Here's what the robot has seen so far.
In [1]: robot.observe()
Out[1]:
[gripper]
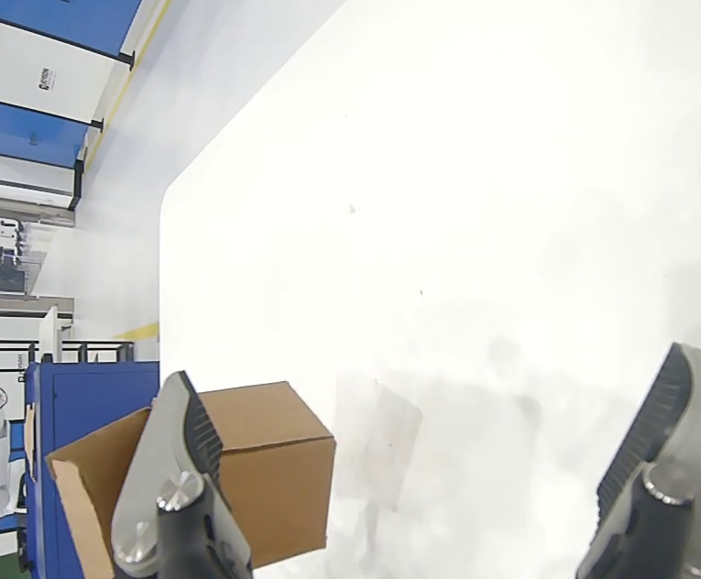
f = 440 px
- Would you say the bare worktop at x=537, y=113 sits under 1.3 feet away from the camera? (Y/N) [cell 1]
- Y
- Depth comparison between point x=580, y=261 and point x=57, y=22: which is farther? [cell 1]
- Point x=57, y=22
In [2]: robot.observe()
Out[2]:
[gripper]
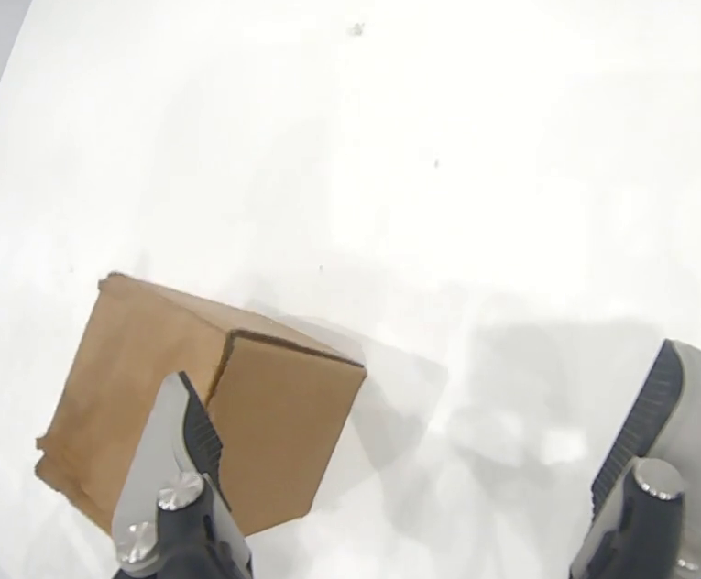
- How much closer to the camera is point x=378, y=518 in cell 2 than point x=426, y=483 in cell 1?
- 0.3 feet
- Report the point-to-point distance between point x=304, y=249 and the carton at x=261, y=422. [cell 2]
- 0.4 feet
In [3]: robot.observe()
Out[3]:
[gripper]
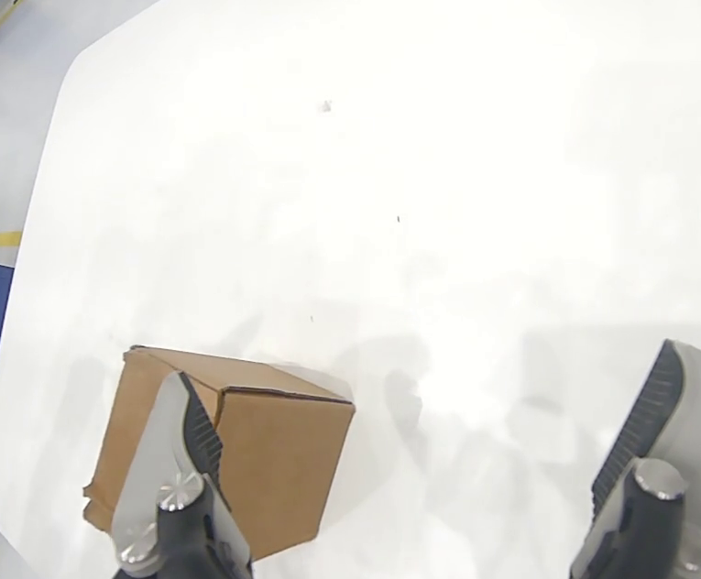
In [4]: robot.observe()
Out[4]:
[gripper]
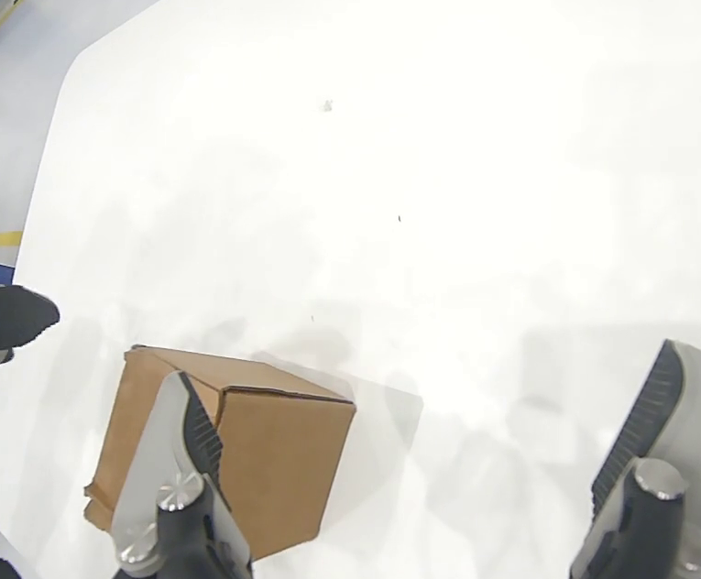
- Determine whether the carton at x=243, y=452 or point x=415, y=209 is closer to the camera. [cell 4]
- The carton at x=243, y=452
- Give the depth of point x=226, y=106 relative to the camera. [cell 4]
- 1.3 feet
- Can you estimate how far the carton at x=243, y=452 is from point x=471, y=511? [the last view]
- 0.3 feet
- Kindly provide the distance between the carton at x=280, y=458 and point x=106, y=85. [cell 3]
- 1.8 feet
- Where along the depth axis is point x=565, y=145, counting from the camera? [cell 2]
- 0.6 feet
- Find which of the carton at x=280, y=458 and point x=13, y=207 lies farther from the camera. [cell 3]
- Point x=13, y=207
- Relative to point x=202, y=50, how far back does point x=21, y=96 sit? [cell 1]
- 6.6 feet
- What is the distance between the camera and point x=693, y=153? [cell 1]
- 0.6 feet
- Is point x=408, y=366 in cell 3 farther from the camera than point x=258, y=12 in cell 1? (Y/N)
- N
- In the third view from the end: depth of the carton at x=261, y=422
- 0.5 feet
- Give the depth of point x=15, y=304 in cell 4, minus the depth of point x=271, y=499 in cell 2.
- 0.1 feet
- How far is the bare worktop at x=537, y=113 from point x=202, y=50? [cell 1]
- 11.2 feet
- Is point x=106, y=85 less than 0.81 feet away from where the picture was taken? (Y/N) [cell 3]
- N
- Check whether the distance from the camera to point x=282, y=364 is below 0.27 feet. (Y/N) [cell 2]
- N
